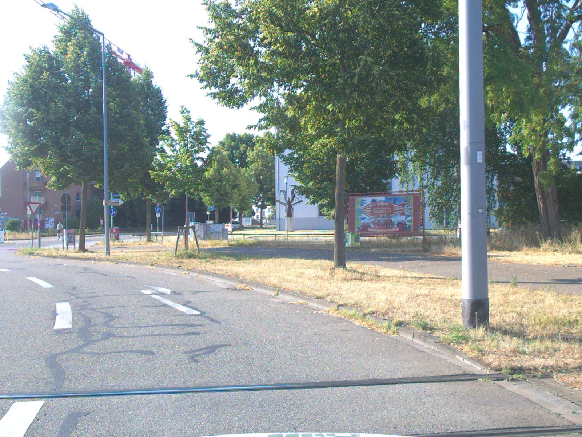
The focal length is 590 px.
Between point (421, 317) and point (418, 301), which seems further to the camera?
point (418, 301)

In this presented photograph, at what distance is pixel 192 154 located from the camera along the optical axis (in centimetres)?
2283

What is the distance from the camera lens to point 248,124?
1727cm

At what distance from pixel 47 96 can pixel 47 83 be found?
0.58 metres

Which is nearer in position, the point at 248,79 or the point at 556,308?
the point at 556,308

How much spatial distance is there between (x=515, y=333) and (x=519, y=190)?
24782 mm

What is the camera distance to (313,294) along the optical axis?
1135 centimetres

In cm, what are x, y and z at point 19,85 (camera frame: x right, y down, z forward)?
(-1305, -608, 2798)

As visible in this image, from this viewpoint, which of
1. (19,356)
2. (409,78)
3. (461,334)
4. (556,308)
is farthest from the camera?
(409,78)

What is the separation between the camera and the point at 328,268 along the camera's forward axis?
18.0 m

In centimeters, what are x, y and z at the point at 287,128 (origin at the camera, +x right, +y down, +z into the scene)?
(-9, -232, 1581)

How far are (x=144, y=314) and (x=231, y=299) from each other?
7.81ft

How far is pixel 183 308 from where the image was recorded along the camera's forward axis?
10591 millimetres

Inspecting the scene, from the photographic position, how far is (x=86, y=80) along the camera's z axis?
95.8 ft

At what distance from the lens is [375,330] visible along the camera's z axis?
8.46 m

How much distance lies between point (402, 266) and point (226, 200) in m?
62.4

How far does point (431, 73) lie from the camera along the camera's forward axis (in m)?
12.6

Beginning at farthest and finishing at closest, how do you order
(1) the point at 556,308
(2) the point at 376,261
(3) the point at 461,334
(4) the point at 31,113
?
(4) the point at 31,113, (2) the point at 376,261, (1) the point at 556,308, (3) the point at 461,334

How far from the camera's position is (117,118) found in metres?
31.0

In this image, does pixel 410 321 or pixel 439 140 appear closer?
pixel 410 321

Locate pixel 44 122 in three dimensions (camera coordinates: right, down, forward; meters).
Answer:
(-11.44, -4.22, 27.11)

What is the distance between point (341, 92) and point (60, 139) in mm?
18485

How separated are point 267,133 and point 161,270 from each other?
6.09 m
